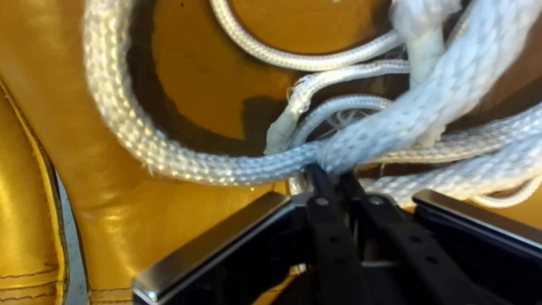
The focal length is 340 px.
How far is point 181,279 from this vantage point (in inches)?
3.38

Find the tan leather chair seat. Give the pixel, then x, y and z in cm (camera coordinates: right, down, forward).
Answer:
(198, 83), at (-3.1, -2.9, 14.5)

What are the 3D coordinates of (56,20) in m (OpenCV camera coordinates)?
(-0.080, -0.049, 0.129)

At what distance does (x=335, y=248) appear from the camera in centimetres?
9.1

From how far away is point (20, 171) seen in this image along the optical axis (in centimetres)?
16.5

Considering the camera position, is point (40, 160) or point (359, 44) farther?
point (40, 160)

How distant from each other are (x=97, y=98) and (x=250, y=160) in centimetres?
6.7

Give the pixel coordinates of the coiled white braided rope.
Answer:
(384, 129)

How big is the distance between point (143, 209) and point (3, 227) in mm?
70

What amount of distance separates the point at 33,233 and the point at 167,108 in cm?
9.8

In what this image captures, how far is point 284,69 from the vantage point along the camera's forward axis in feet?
0.469

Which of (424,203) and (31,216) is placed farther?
(31,216)

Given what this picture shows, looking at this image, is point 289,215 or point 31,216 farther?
point 31,216

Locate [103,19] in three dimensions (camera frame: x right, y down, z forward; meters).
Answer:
(-0.058, -0.047, 0.120)

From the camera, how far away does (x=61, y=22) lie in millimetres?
129

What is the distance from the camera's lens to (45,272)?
0.174 meters

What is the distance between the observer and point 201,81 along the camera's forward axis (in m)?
0.145

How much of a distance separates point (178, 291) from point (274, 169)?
7.8cm

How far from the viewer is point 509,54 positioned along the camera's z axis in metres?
0.117
